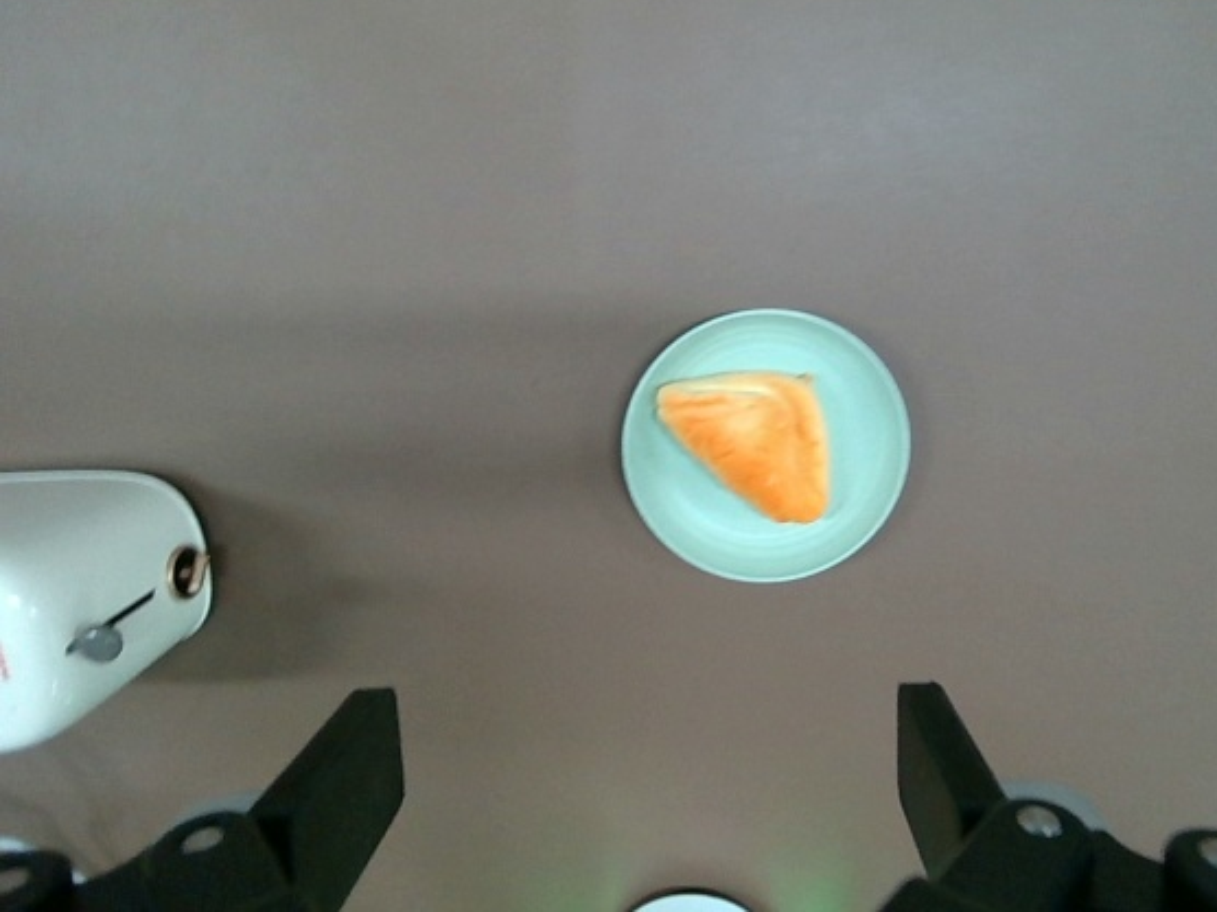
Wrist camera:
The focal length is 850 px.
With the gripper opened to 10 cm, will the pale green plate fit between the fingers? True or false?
false

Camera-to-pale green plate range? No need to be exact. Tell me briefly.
Roughly 61 cm.

